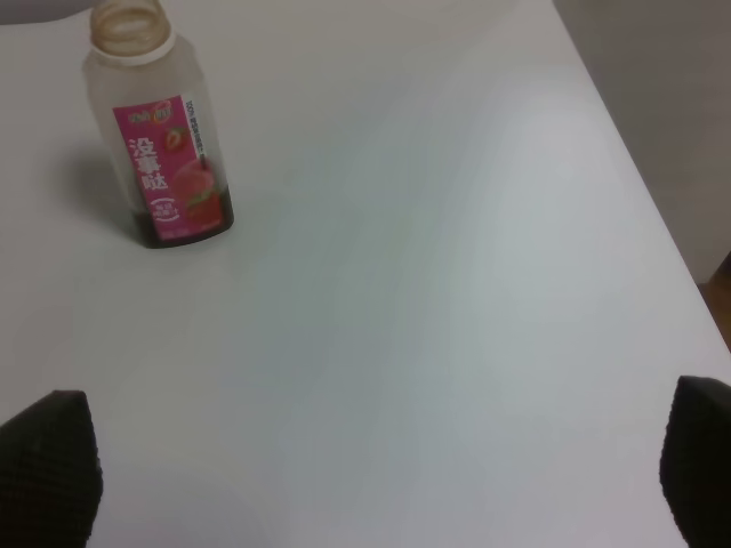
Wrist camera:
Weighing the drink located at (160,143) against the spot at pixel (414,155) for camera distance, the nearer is the drink located at (160,143).
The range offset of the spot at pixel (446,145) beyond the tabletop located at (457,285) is 8.2 centimetres.
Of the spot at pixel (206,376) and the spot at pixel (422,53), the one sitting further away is the spot at pixel (422,53).
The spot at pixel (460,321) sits 40.2 centimetres from the camera.
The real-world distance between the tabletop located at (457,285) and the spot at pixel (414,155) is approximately 12.0 centimetres.
